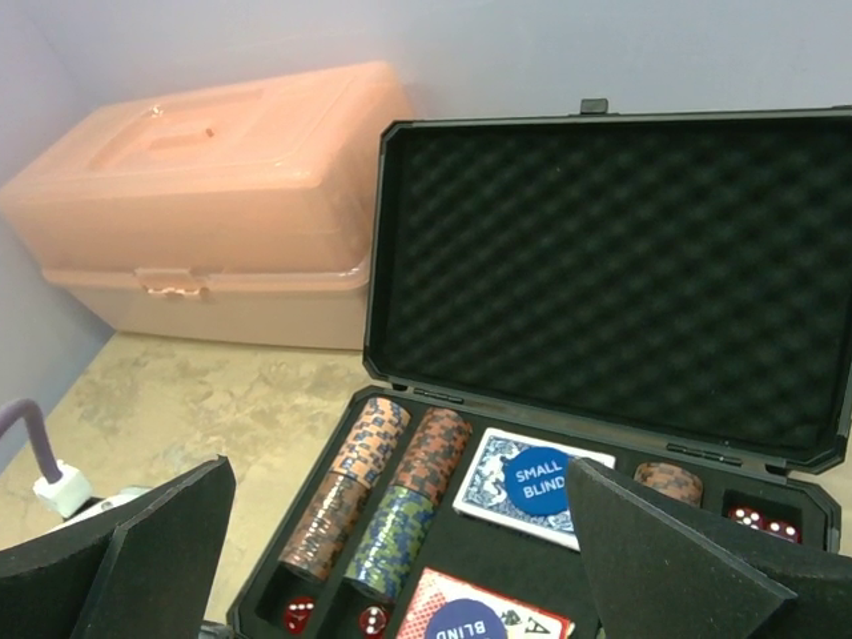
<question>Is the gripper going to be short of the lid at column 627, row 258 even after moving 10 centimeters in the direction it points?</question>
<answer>Yes.</answer>
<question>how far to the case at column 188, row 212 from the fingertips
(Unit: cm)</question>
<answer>42.3 centimeters.</answer>
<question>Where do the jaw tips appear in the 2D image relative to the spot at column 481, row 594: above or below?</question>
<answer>Above.</answer>
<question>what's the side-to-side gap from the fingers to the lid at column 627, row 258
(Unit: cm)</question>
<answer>15.6 centimeters to the right.</answer>
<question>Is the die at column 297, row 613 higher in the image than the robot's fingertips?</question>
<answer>No.</answer>
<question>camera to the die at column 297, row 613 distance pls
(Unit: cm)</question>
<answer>37.5 centimeters.</answer>
